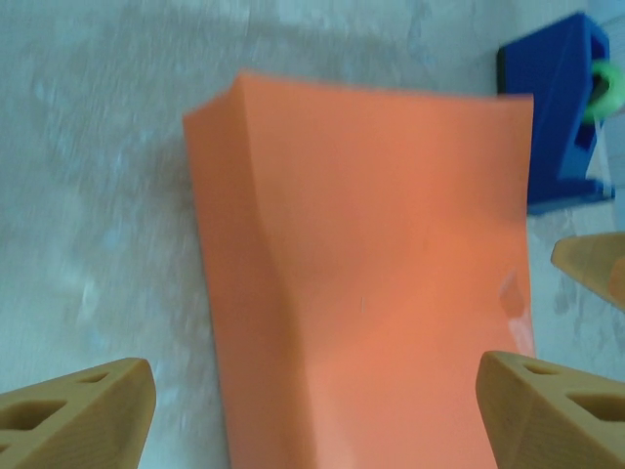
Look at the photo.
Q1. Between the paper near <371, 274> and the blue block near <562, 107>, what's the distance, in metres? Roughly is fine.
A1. 0.27 m

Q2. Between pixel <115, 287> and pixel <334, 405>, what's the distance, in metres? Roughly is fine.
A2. 0.09 m

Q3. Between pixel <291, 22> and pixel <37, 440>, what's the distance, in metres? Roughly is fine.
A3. 0.21 m

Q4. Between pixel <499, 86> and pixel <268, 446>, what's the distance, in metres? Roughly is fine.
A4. 0.34 m

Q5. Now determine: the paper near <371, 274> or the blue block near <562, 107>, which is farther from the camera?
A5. The blue block

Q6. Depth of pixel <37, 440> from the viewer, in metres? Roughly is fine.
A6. 0.06 m

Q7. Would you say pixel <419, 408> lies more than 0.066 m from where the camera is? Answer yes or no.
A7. Yes

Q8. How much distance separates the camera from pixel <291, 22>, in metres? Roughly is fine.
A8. 0.21 m

